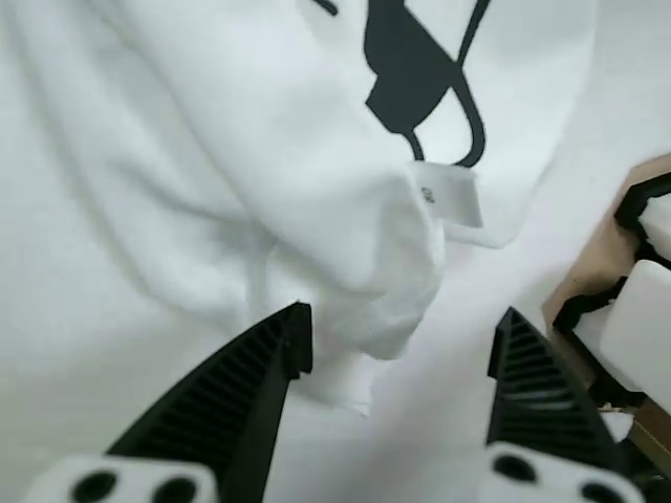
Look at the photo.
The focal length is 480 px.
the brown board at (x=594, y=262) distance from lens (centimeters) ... 19.8
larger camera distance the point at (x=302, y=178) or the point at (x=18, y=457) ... point at (x=18, y=457)
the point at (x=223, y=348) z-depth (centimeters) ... 11.1
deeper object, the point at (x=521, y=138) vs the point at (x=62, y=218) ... point at (x=521, y=138)
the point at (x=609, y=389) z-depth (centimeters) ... 22.3
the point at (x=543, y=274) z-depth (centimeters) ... 19.3
